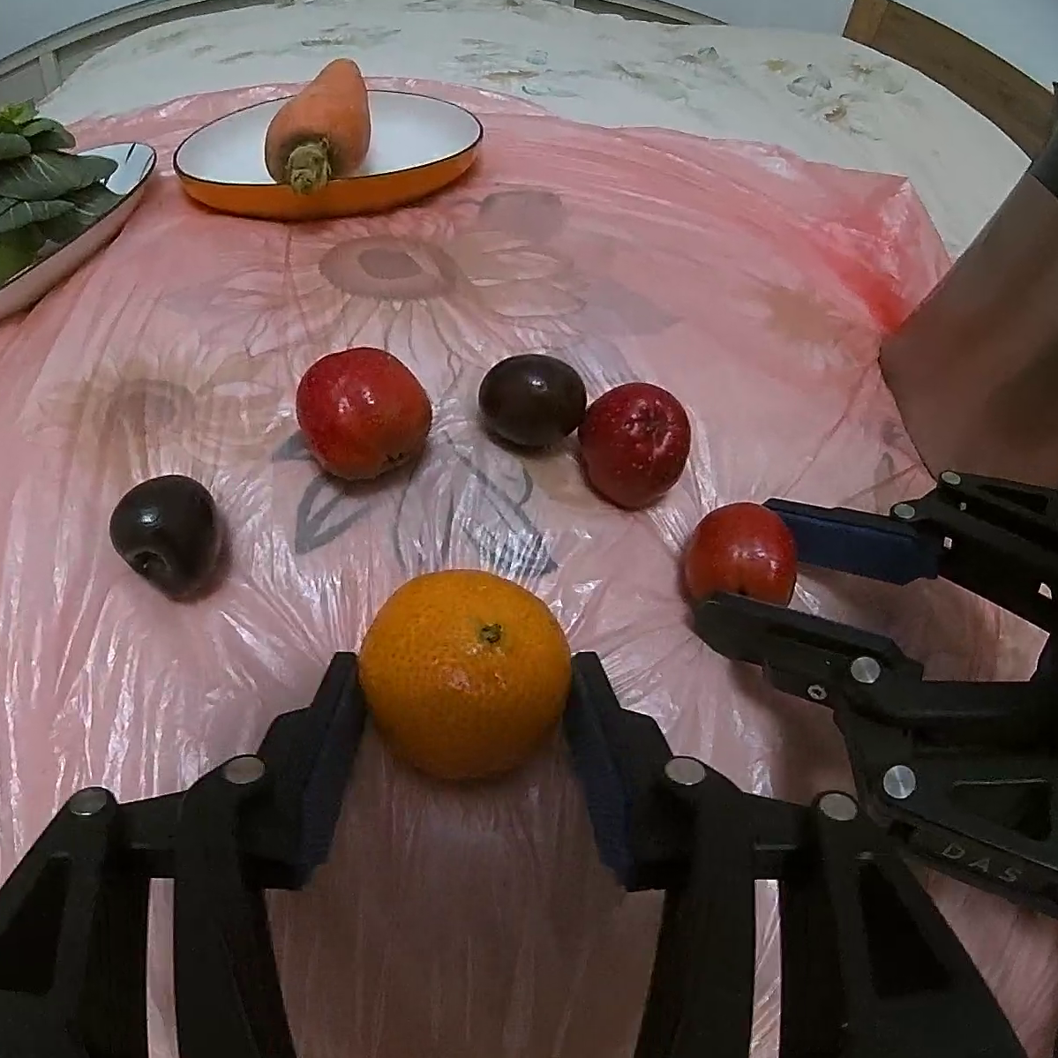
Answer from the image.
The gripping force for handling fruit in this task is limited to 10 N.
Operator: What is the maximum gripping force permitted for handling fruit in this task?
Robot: The maximum permitted gripping force is 10 N.
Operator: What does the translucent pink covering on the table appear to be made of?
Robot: Thin plastic film
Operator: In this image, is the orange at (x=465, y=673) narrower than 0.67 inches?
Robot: No.
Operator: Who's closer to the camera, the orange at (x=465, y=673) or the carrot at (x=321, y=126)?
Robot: The orange.
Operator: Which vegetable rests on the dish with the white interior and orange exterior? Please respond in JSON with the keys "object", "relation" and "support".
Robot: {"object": "carrot", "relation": "on", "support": "dish with white interior and orange exterior"}
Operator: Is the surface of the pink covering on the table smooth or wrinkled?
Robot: Wrinkled
